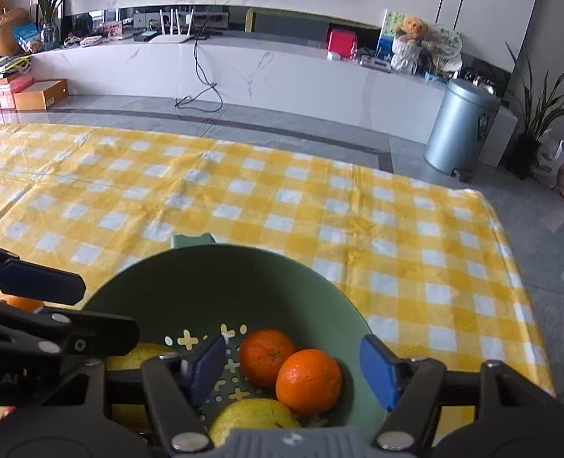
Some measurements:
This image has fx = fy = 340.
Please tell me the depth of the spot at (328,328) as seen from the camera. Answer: approx. 0.240 m
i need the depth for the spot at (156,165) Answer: approx. 0.475 m
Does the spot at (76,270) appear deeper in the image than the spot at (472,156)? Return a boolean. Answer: false
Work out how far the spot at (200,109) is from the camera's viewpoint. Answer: approx. 1.623 m
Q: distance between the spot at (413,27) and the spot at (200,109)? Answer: approx. 1.115 m
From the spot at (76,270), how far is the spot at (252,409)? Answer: approx. 0.243 m
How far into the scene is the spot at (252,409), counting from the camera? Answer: approx. 0.189 m
